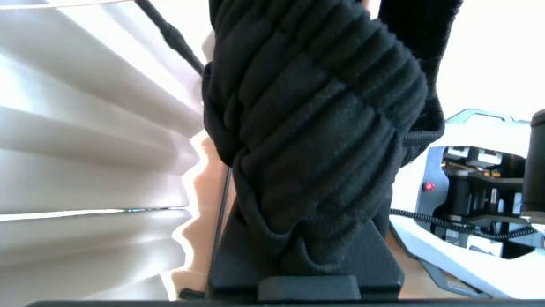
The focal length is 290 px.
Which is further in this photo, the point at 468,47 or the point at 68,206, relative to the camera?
the point at 468,47

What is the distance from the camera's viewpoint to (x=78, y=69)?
26.08 inches

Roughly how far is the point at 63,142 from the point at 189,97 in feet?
1.829

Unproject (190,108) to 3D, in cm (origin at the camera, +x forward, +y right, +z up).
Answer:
(116.0, -33.2, 18.5)

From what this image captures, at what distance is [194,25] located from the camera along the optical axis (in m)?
1.133

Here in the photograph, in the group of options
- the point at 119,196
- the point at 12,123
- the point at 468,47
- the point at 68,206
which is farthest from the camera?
the point at 468,47

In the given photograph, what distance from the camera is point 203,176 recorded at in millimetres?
1352

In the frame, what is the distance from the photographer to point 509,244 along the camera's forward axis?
94.9 cm

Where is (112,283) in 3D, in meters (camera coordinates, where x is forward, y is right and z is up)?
(0.843, -0.479, -0.390)

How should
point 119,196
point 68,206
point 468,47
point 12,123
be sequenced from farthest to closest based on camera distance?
point 468,47 > point 119,196 > point 68,206 > point 12,123

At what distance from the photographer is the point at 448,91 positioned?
123.6 cm

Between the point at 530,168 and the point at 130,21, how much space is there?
96.7cm

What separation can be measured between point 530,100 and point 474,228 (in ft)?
2.104

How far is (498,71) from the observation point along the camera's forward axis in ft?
3.984

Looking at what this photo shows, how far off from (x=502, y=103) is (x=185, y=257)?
1.504 m

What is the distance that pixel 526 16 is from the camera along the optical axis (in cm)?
123.4

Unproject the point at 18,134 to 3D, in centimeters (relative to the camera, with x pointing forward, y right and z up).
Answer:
(56.5, -51.4, 3.9)

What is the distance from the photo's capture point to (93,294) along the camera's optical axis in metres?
0.759

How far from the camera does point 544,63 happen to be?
1186 millimetres

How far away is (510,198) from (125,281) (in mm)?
1198

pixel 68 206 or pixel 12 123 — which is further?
pixel 68 206

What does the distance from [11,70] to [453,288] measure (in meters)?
1.282
